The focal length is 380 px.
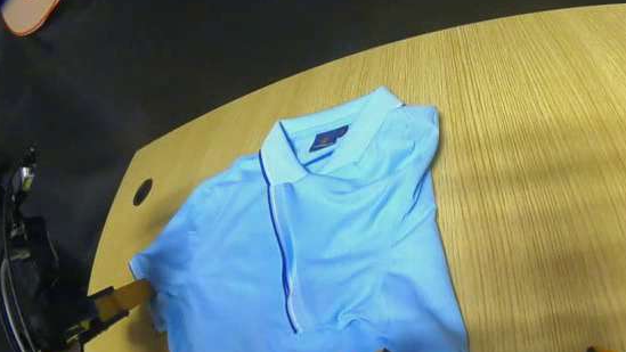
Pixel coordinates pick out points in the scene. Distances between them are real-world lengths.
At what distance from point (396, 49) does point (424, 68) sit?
3.20 inches

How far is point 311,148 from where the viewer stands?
38.9cm

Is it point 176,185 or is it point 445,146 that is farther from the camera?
point 176,185

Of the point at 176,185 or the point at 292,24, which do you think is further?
the point at 176,185

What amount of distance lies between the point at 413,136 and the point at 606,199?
163 mm

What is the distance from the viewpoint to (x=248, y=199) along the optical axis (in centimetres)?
39.2

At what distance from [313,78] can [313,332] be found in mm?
379

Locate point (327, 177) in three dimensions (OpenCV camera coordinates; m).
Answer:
(0.013, 0.001, 0.324)

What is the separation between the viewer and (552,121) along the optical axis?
0.816ft

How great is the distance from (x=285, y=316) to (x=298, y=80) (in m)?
0.37

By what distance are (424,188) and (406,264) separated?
0.07 m

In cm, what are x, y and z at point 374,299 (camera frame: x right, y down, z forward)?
(3.8, 9.5, 23.6)

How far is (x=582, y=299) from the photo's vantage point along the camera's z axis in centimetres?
15.8

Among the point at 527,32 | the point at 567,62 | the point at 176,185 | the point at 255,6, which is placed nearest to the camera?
the point at 567,62

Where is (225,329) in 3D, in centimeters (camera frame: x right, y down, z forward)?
(-9.5, 15.0, 30.7)

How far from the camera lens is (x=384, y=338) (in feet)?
0.71

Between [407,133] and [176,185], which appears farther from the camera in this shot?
[176,185]

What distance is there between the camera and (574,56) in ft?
0.93

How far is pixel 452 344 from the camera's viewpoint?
186 millimetres

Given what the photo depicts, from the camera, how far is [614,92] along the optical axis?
0.752 feet

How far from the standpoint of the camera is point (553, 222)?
0.20m

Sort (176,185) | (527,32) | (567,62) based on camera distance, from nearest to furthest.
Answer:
1. (567,62)
2. (527,32)
3. (176,185)

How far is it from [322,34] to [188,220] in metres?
0.31
